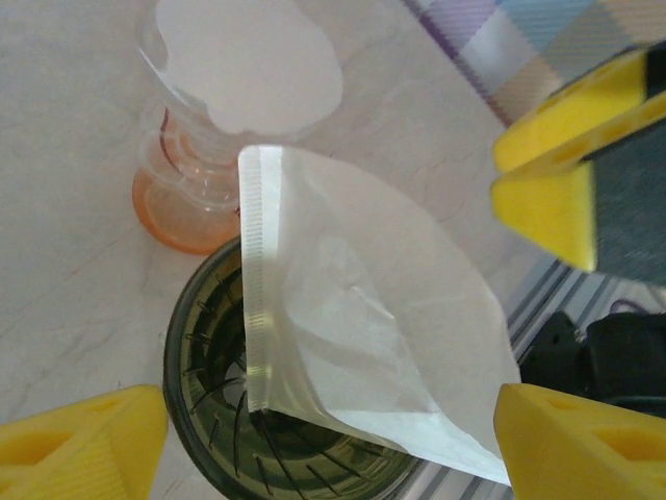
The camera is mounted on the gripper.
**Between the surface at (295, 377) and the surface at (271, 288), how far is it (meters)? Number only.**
0.033

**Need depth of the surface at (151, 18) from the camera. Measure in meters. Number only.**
0.182

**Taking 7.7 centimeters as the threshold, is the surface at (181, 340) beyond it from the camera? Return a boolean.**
true

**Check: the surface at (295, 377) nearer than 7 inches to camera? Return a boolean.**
true

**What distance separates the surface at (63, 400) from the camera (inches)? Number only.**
10.3

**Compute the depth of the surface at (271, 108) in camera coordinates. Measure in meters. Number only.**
0.194

